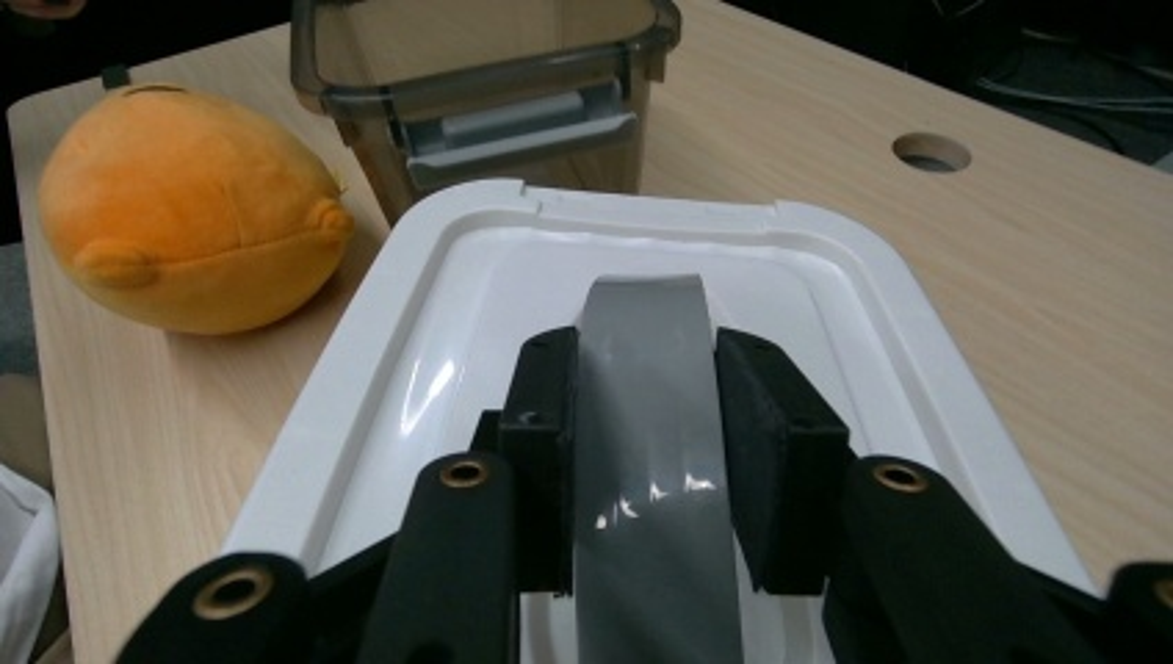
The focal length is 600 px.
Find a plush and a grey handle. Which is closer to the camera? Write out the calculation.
Plush: pixel (195, 208), depth ≈ 25.5 cm
Grey handle: pixel (643, 416), depth ≈ 9.1 cm
Comparison: 9.1 < 25.5
Closer to the camera: grey handle
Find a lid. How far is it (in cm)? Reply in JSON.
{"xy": [457, 316], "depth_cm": 16.7}
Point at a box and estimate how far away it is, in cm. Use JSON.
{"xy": [485, 84], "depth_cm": 23.1}
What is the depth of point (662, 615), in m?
0.08
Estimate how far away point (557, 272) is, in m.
0.18
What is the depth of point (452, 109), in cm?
23.3
